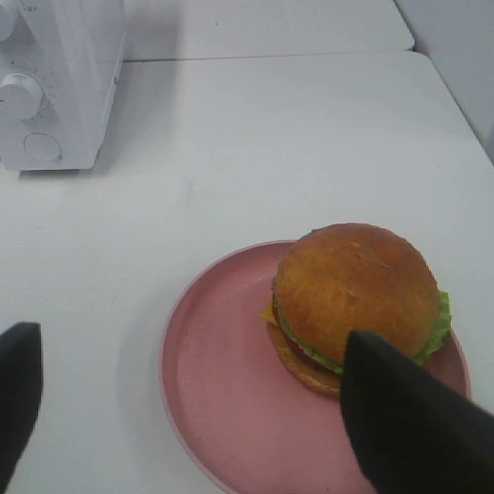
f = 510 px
Question: Measure the width of the round door button seen at 40,146 from the image.
A: 1.7cm
B: 7.4cm
C: 0.8cm
D: 3.5cm
Answer: D: 3.5cm

Question: Depth to the pink plate, please.
A: 61.6cm
B: 33.5cm
Answer: B: 33.5cm

Question: What's the distance from my viewpoint to the burger?
A: 30.3cm
B: 18.5cm
Answer: A: 30.3cm

